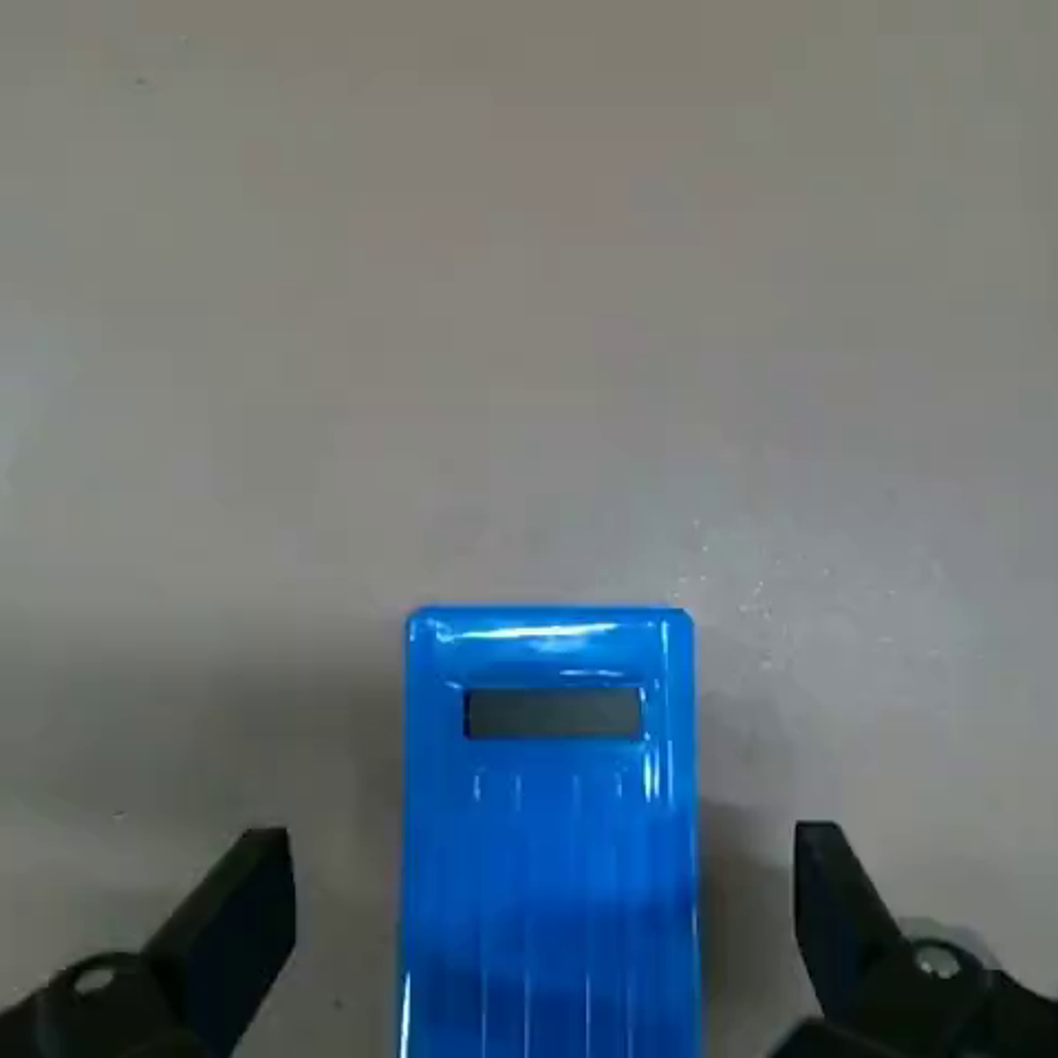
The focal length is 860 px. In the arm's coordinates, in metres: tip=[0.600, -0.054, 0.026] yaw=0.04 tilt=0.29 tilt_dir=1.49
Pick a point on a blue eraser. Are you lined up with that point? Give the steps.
Blue eraser: at (552, 816)
Spot straight below the gripper: (551, 831)
Error right in the picture ≈ 0.000 m
Error up in the picture ≈ 0.005 m
Picture right, in the arm's axes = (cos(yaw), sin(yaw)) = (cos(0.04), sin(0.04)) = (0.999, 0.040)
Picture up, in the arm's axes = (-sin(yaw), cos(yaw)) = (-0.040, 0.999)
Move = error right × picture right + error up × picture up = 0.000 × (0.999, 0.040) + 0.005 × (-0.040, 0.999) = (0.000, 0.005) m
Target = tip + move = (0.600, -0.054) + (0.000, 0.005) = (0.600, -0.049) m
Length of the move = √(0.000² + 0.005²) = 0.005 m
Lined up (within 0.02 m)? 0.005 < 0.02, so yes
